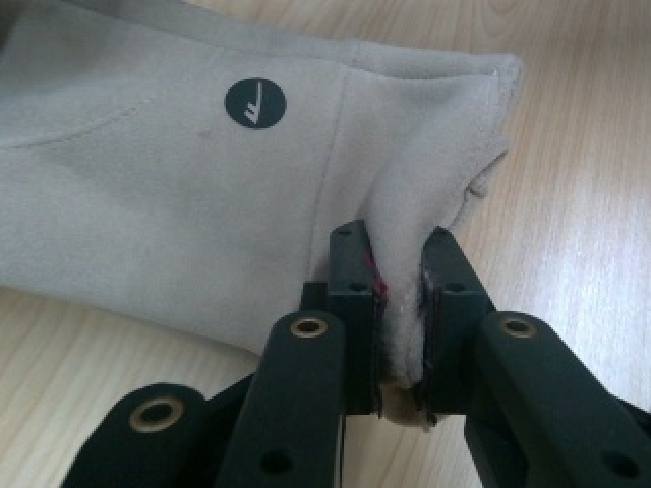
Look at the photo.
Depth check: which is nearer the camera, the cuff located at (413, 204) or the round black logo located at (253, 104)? Going with the cuff.
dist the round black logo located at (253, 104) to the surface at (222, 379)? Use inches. roughly 3.6 inches
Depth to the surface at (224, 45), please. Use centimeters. It's 16.7 centimeters away.
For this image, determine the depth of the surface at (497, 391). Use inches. Roughly 2.4 inches.
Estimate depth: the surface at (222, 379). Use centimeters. Looks like 13.9 centimeters.
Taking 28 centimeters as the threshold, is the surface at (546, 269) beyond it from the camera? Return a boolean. False
